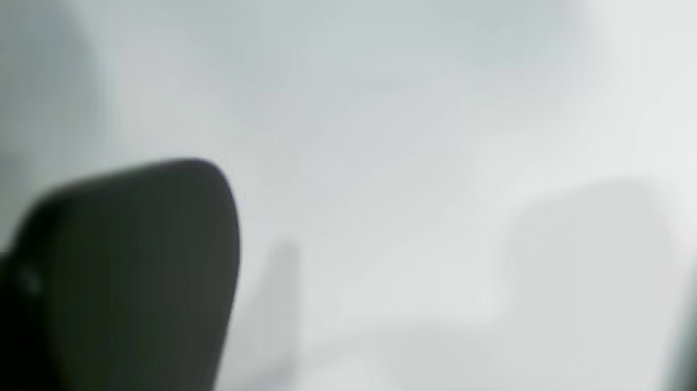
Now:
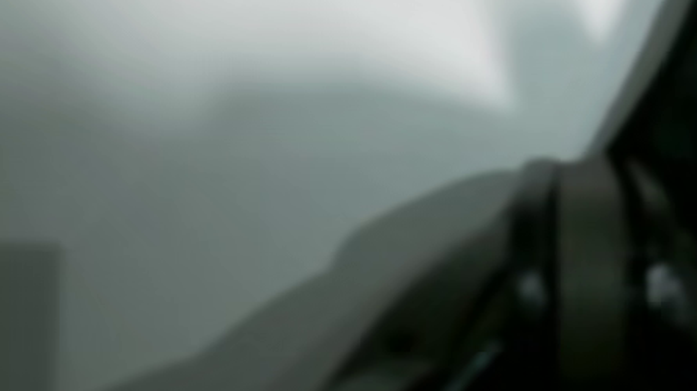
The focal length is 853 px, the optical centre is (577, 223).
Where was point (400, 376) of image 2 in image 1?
on the gripper
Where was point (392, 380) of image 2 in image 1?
on the gripper
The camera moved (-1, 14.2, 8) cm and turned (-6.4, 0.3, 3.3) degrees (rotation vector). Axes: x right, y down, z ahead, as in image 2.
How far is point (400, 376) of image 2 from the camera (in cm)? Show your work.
Match in image 1: it moves with the camera, so can't triangulate
Depth ≈ 7.9 cm
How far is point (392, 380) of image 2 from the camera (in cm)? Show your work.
Match in image 1: it moves with the camera, so can't triangulate
Depth ≈ 7.9 cm
